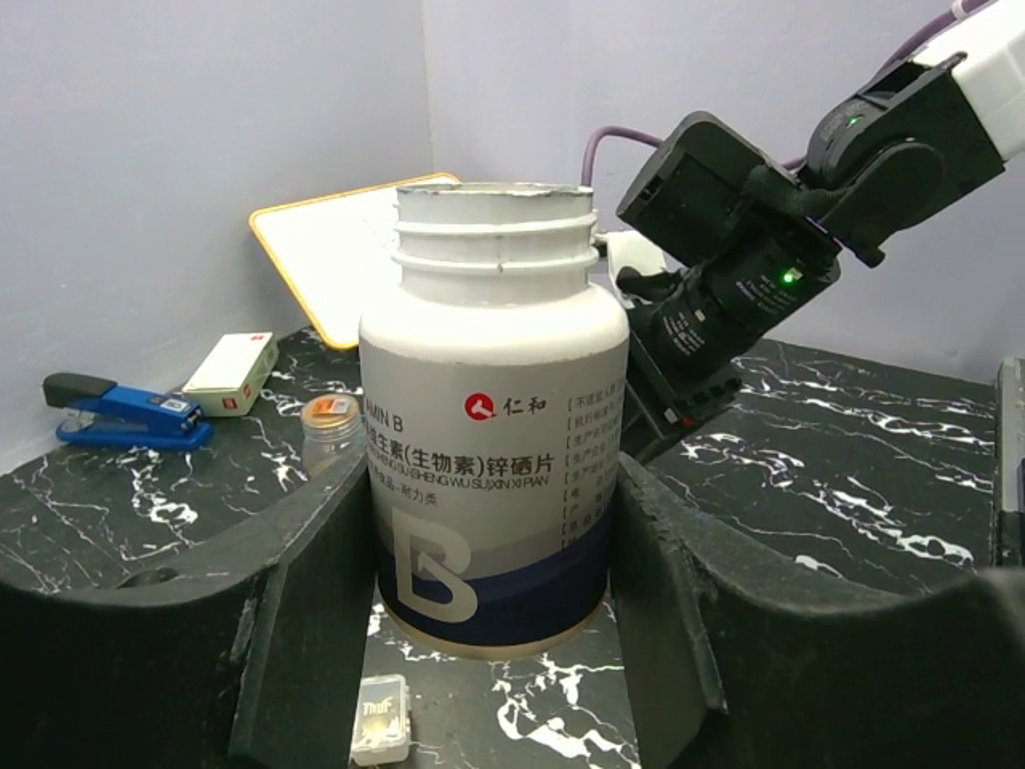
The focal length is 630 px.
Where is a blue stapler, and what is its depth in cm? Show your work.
Location: (112, 415)
Edge pixels: (124, 446), (129, 389)
Span in the image = √((129 − 124)² + (446 − 389)²) = 57 px
True span ≈ 5.3 cm
Depth = focal length × true span ÷ span in the image = 630 × 5.3 ÷ 57 = 58.6 cm
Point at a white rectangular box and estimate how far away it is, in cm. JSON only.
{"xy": [226, 383], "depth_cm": 59.1}
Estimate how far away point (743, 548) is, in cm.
8.8
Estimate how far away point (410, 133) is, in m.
0.889
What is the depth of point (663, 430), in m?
0.407
